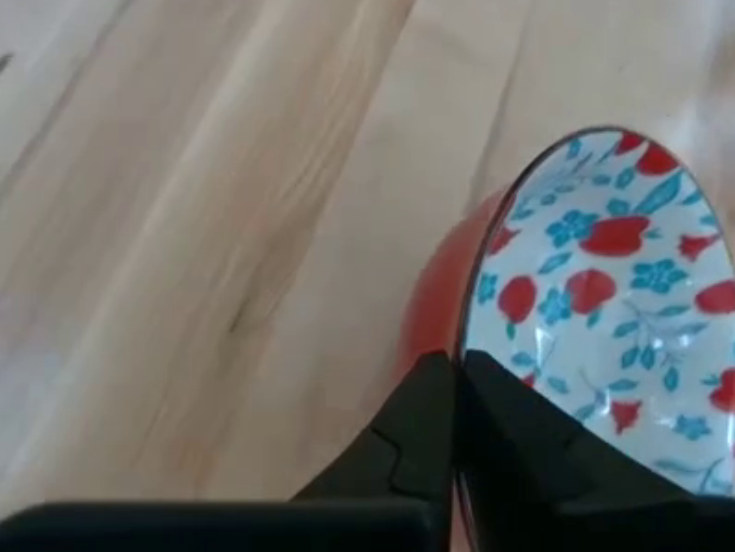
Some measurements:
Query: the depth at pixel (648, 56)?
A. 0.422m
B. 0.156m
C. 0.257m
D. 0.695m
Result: C
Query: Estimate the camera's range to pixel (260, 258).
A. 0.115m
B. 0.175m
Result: B
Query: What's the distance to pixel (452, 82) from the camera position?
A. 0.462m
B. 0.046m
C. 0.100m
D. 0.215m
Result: D
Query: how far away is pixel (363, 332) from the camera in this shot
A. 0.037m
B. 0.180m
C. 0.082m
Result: B
